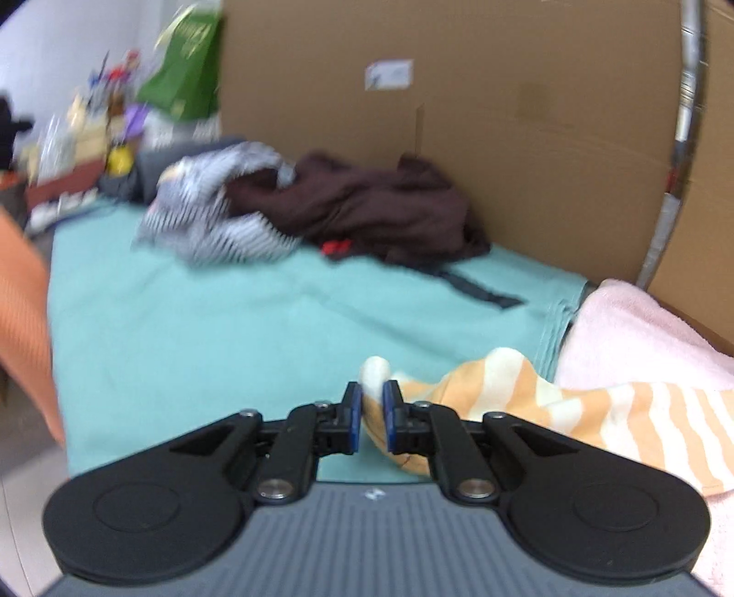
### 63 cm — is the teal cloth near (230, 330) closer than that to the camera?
Yes

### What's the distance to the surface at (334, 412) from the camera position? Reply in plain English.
10.8 cm or so.

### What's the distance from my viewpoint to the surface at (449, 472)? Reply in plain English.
Close to 6.6 cm.

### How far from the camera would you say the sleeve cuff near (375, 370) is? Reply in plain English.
The sleeve cuff near (375, 370) sits about 15.8 cm away.

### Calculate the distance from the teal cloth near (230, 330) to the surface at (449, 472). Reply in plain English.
Just about 24.8 cm.

